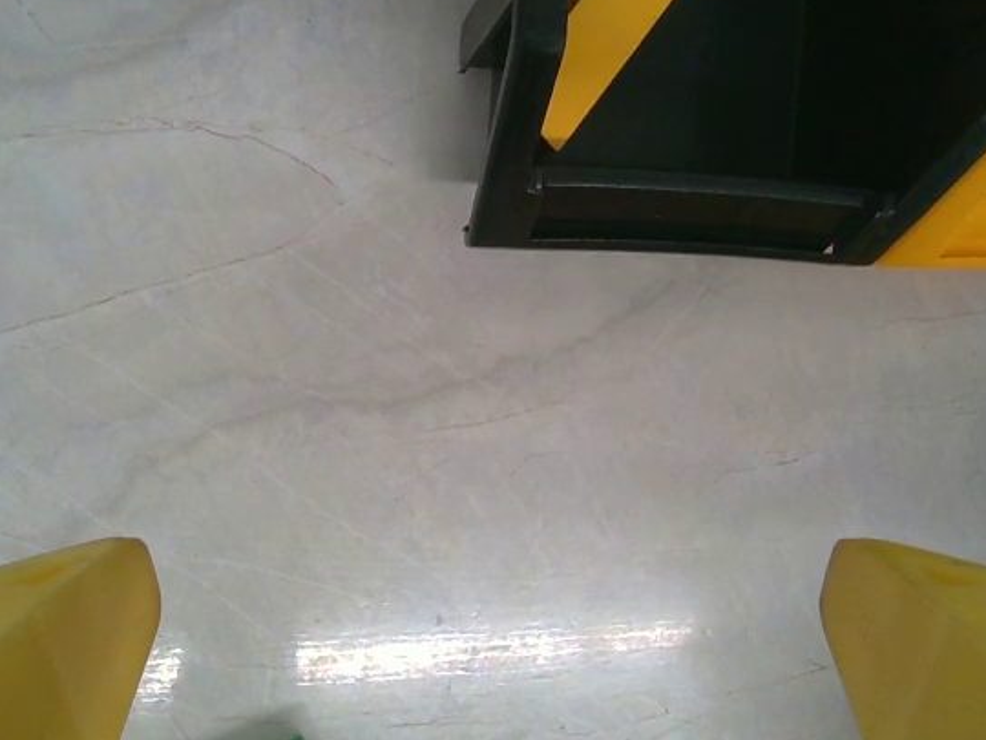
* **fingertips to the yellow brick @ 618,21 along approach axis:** 5.0 inches
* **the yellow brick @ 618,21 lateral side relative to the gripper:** right
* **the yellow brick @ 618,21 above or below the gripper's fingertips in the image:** above
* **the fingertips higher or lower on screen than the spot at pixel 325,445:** lower
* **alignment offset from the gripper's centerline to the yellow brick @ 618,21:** right by 1.3 inches, then up by 2.3 inches
